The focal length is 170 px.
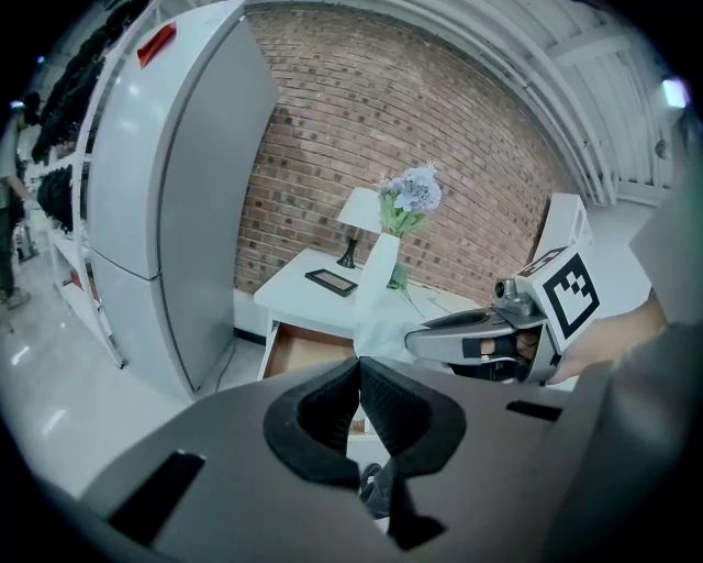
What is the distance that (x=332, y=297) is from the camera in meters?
0.48

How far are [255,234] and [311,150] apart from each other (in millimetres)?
551

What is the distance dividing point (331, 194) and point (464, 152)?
0.87 meters

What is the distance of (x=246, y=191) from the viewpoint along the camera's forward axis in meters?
0.76

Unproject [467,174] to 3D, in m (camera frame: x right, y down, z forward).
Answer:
(0.713, -0.663, 0.817)

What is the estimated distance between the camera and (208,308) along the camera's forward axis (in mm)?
640

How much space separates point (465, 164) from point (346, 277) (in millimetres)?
1017

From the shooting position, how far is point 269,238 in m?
0.86

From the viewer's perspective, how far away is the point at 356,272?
789 millimetres

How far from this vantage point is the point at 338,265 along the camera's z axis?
0.79 metres

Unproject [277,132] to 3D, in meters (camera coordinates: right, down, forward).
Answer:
(-0.400, -0.778, 0.658)

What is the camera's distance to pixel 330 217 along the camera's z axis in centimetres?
85.9

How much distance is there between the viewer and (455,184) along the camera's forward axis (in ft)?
2.75

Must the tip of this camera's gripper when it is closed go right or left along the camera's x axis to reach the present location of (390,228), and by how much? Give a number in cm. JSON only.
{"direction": "right", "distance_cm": 8.0}

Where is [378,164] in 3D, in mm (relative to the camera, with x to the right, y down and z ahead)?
(132, -615, 774)

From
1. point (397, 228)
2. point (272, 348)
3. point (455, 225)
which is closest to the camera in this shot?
point (397, 228)

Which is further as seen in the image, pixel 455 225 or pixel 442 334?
pixel 455 225

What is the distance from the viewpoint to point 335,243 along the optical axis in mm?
914

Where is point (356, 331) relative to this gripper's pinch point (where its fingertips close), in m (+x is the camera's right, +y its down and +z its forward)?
(-0.005, -0.003, 0.048)

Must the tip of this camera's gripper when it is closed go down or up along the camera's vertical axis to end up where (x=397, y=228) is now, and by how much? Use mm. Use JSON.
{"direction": "up", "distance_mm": 174}

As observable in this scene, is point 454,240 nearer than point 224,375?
No

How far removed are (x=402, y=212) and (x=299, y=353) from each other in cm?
52.4

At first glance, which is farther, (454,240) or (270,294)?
(454,240)

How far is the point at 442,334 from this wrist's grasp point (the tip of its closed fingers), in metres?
0.08

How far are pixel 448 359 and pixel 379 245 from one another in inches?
12.21

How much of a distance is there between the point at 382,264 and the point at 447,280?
890mm

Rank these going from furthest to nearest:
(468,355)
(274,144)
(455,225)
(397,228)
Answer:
1. (455,225)
2. (274,144)
3. (397,228)
4. (468,355)
